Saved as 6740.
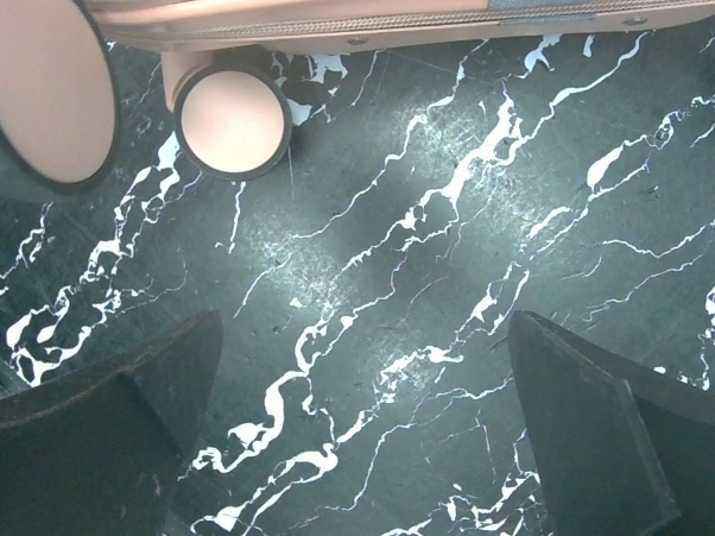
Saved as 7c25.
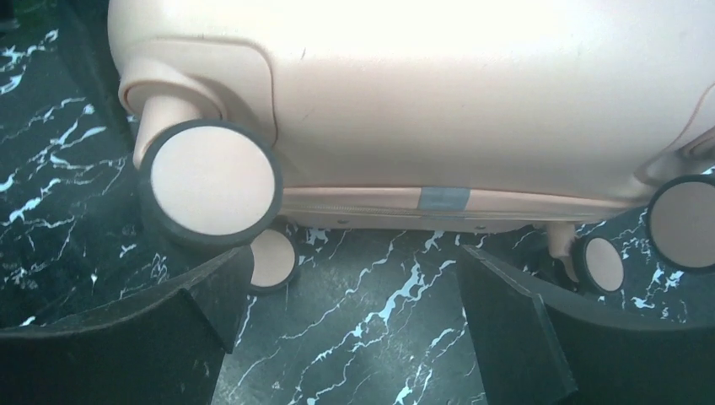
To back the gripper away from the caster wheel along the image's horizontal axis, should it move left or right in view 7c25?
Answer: Left.
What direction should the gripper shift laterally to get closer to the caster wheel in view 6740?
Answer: Left.
